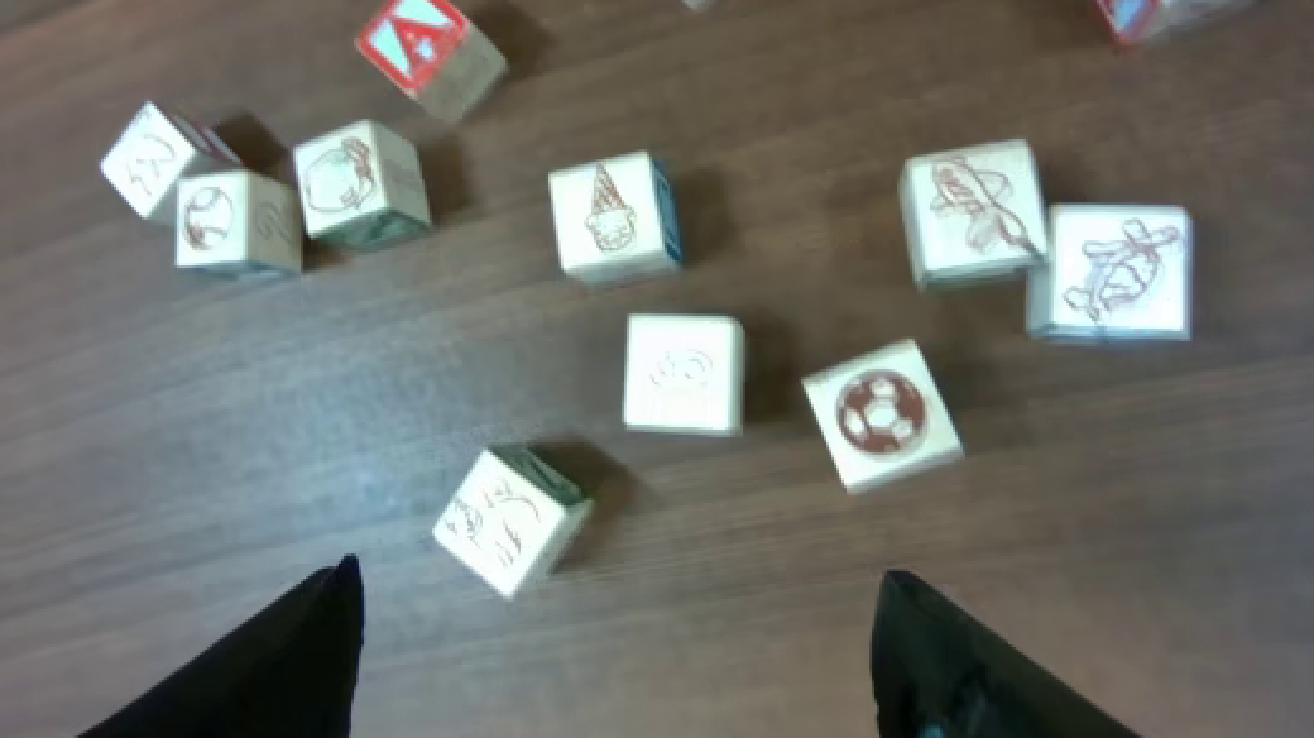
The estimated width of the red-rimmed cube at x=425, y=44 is 0.029 meters.
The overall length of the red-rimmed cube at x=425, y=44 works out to 0.041 meters.
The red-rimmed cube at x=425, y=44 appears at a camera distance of 0.254 meters.
